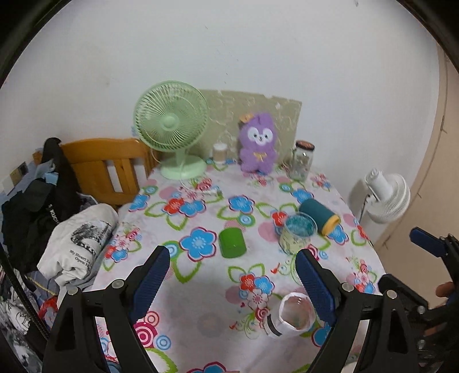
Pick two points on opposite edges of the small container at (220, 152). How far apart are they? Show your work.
Real size ≈ 8.4 cm
Edge pixels: (218, 163), (221, 142)
Size in the image = √((221 − 218)² + (163 − 142)²) = 21 px
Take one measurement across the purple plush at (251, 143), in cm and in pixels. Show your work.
Real size ≈ 13.2 cm
Edge pixels: (239, 143), (275, 143)
Size in the image = 275 − 239 = 36 px
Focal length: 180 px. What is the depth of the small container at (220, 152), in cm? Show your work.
Distance = focal length × real size / size in the image = 180 × 8.4 / 21 = 72.0 cm
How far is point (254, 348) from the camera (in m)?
0.213
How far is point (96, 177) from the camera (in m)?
0.709
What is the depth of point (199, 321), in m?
0.249
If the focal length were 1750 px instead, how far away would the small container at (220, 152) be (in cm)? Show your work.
Distance = focal length × real size / size in the image = 1750 × 8.4 / 21 = 700.0 cm
